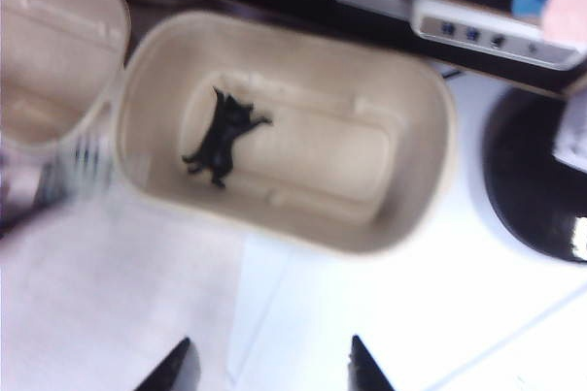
**Question:** What's the horizontal offset of the black doll @ (x=231, y=122) from the tool tip in this view? Use mm.
**Answer:** Left 48 mm.

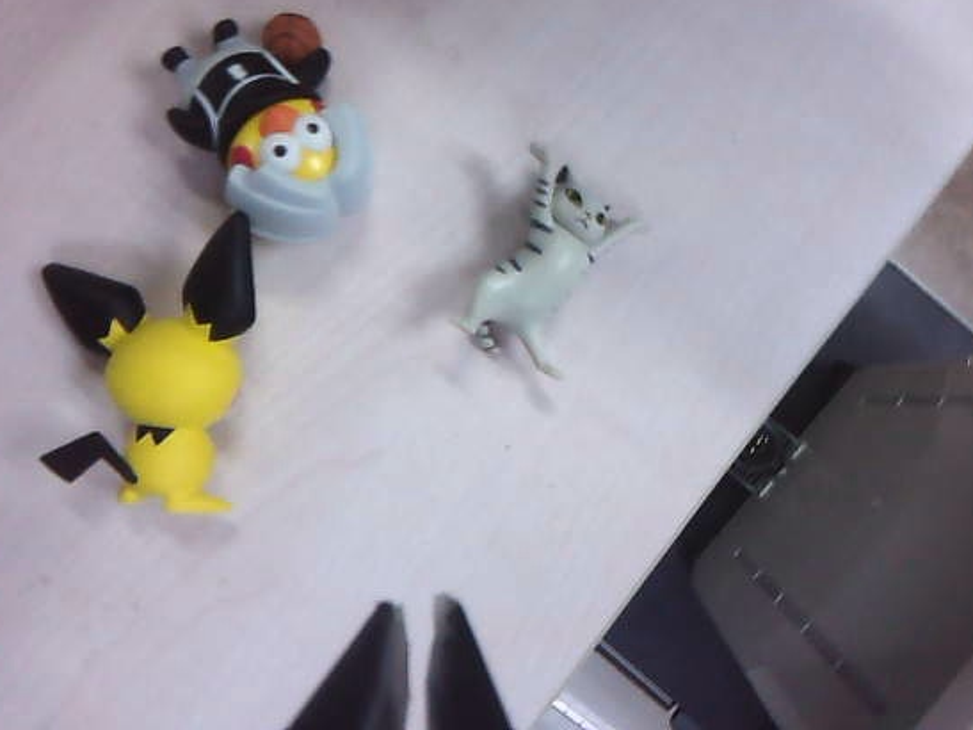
**Question:** What's the horizontal offset of the cat @ (x=525, y=289) from the tool tip in this view? Use mm.
**Answer:** Right 14 mm.

